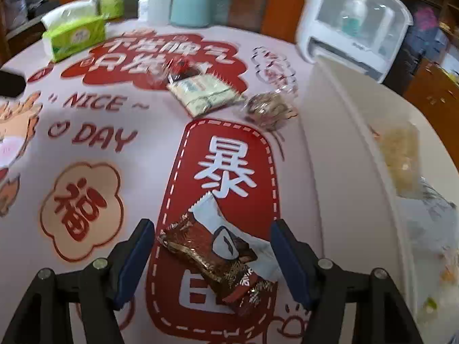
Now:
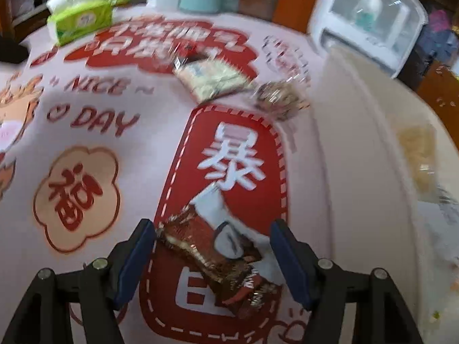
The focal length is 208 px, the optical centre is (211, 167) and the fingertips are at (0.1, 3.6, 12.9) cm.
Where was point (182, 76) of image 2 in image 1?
[176, 91]
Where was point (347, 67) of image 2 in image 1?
[330, 78]
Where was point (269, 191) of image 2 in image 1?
[261, 198]
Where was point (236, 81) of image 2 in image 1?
[227, 95]
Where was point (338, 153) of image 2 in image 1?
[324, 159]
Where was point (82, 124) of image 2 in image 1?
[83, 140]
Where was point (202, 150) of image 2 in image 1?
[198, 162]
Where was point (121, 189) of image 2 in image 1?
[124, 201]
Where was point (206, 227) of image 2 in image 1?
[204, 233]
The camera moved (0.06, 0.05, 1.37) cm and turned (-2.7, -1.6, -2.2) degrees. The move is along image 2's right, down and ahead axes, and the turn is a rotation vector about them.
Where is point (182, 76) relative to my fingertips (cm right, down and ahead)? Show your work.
Same point in image 1: (176, 91)
Lens distortion: small
Without the rotation = (176, 91) rotated by (2.7, 1.6, 2.2) degrees = (185, 79)
Disparity in x = 185 - 182 = 3 px, too small to triangulate
Depth: about 21.8 cm
Right of the camera: about -3.3 cm
Down from the camera: about -10.3 cm
From the fingertips = (right, down, depth) - fingertips = (-3.3, -10.3, 21.8) - (0.1, 3.6, 12.9) = (-3.4, -13.9, 8.9) cm
Is that point where the fingertips would close? no
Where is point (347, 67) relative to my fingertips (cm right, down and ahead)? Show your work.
Same point in image 1: (330, 78)
Lens distortion: too large to triangulate
Depth: about 14.4 cm
Right of the camera: about 12.4 cm
Down from the camera: about -9.1 cm
From the fingertips = (right, down, depth) - fingertips = (12.4, -9.1, 14.4) - (0.1, 3.6, 12.9) = (12.3, -12.7, 1.5) cm
Is that point where the fingertips would close? no
